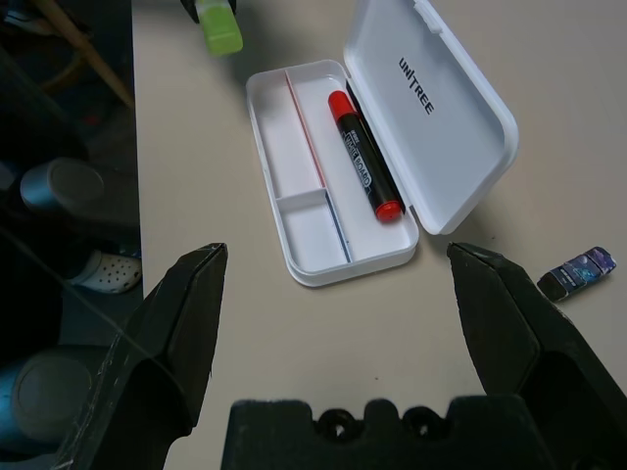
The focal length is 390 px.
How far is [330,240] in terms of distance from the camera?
9.97 inches

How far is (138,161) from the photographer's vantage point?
305 millimetres

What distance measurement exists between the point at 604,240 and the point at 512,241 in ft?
0.19

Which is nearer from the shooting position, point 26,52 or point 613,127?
point 613,127

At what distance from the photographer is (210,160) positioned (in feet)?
0.98

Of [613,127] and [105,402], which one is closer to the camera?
[105,402]

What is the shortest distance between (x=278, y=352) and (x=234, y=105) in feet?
0.70

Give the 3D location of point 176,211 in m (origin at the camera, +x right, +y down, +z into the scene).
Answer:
(-0.094, -0.016, 0.276)

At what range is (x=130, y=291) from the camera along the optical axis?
3.479 ft

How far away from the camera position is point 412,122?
0.833ft

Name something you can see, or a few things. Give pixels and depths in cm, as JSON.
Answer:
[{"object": "marker", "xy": [364, 163], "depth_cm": 26.7}]

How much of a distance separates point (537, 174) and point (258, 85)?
0.23 m

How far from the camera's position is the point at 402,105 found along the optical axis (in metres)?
0.26

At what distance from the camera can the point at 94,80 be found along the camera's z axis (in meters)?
1.37

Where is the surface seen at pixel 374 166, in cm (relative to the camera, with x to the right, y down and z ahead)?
(4.6, -4.6, 26.4)

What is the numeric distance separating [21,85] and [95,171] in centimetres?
17.1

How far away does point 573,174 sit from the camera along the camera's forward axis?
27.1cm
